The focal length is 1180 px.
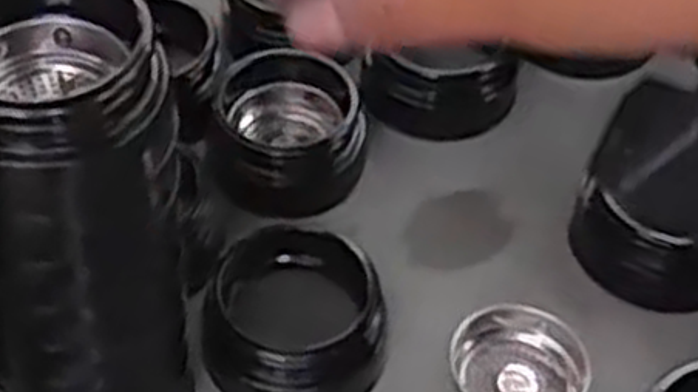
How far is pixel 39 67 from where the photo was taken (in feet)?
1.019

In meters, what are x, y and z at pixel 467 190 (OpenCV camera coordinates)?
(0.046, -0.002, 0.477)

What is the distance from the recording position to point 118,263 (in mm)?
319

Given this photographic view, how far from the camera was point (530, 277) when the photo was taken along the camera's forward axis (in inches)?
17.14

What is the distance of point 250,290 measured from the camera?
0.423 m

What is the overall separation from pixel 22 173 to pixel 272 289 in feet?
0.527

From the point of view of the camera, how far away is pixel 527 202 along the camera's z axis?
0.464 meters

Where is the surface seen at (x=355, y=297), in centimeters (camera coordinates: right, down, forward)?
(0.2, 3.6, 42.7)

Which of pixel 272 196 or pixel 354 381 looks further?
pixel 272 196

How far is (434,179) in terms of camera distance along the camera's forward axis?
1.581 feet

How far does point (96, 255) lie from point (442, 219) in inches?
7.28

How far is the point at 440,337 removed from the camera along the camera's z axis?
1.392ft

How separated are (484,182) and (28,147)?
0.783 ft

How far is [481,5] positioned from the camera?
29.4 cm

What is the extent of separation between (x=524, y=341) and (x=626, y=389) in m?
0.036

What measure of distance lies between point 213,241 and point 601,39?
203 mm

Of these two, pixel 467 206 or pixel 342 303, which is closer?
pixel 342 303

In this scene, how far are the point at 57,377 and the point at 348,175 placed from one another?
15.7 cm

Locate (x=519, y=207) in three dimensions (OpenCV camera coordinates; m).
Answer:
(0.065, 0.004, 0.463)

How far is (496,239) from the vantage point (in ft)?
1.488
